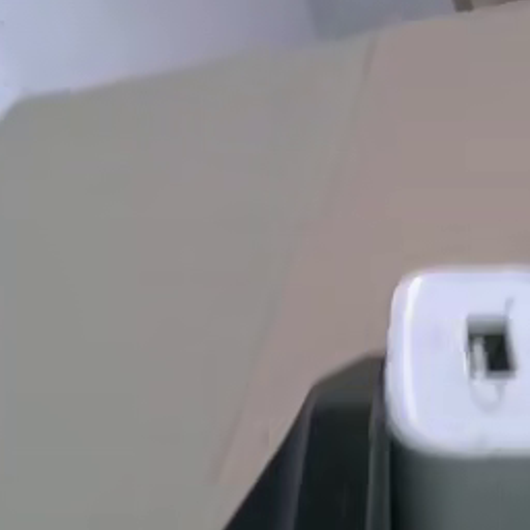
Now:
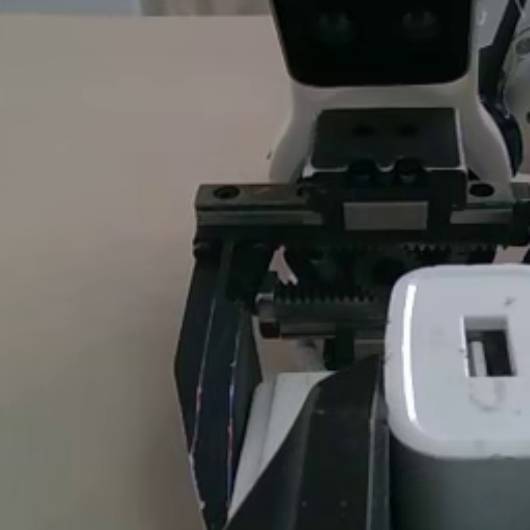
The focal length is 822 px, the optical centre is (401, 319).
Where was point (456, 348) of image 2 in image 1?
moved
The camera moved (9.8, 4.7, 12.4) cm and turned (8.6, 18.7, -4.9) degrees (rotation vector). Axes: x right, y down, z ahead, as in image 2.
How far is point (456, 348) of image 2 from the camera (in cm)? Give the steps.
In image 1: it moved, so can't triangulate
Depth by eye ≈ 9.0 cm
